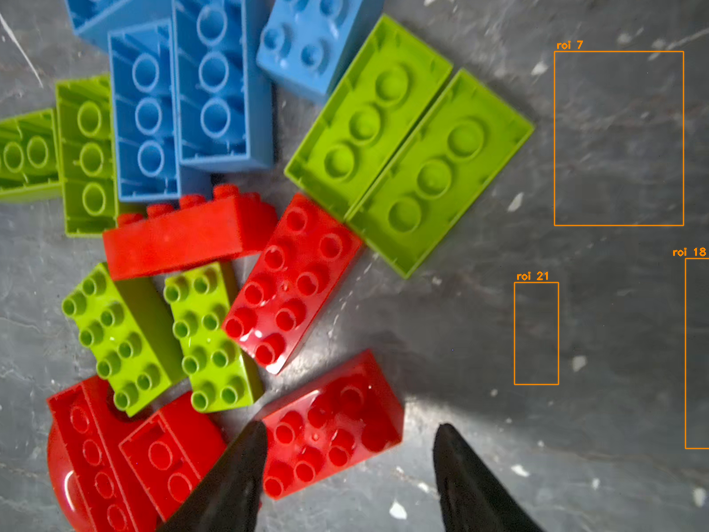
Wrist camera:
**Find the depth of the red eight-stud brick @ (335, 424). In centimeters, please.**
11.5 cm

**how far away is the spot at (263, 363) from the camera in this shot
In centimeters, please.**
11.7 cm

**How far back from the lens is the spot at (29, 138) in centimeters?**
14.4 cm

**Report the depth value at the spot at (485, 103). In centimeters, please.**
10.5 cm

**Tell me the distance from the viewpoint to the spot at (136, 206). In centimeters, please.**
13.2 cm

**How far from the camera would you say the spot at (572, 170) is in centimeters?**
11.0 cm

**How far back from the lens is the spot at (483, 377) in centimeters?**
12.2 cm

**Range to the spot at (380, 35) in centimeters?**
11.1 cm

